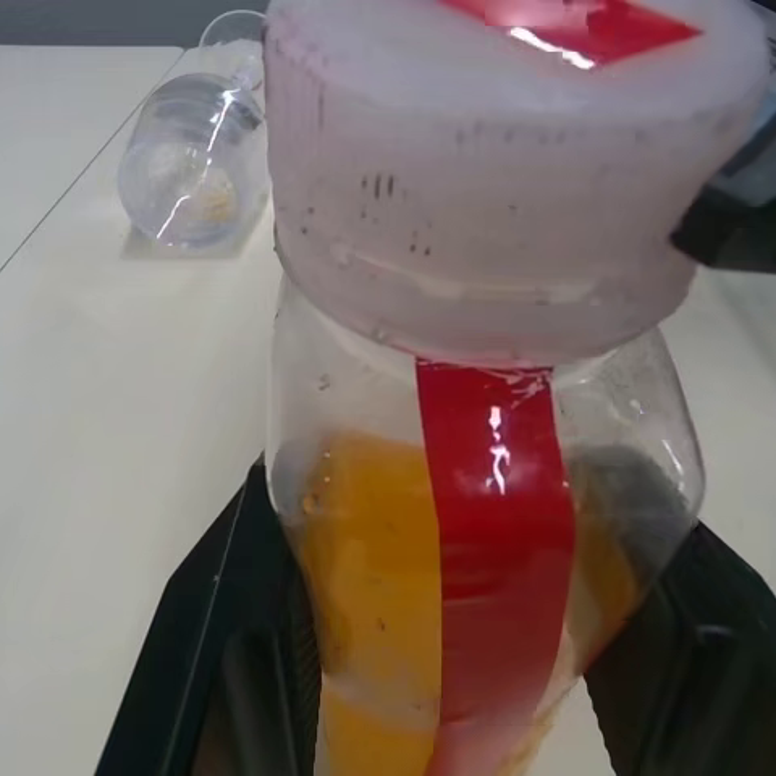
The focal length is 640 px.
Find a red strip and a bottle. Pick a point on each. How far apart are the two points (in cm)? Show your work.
Red strip: pixel (498, 647), depth ≈ 6.3 cm
Bottle: pixel (484, 577), depth ≈ 5.9 cm
Difference in the image plane ≈ 0.9 cm
Depth difference = 6.3 - 5.9 = 0.4 cm
Distance = √(difference in the image plane² + depth difference²) = √(0.9² + 0.4²) = 1.0 cm
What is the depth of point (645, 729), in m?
0.065
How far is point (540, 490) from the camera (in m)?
0.058
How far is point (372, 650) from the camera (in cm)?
6.6
